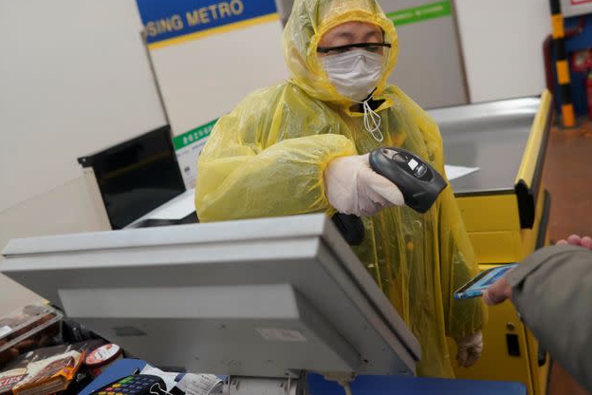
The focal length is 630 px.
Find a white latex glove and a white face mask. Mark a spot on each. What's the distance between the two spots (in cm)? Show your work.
White latex glove: pixel (359, 187), depth ≈ 115.7 cm
White face mask: pixel (354, 72), depth ≈ 149.5 cm
Gap in the image plane ≈ 24.7 cm
Depth gap = 149.5 - 115.7 = 33.8 cm
Total distance = sqrt(gap in the image plane^2 + depth gap^2) = sqrt(24.7^2 + 33.8^2) = 41.9 cm
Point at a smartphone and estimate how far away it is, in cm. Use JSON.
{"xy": [482, 282], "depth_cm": 117.3}
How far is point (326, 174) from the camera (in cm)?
121.0
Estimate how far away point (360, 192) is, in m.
1.159
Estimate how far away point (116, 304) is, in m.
1.000
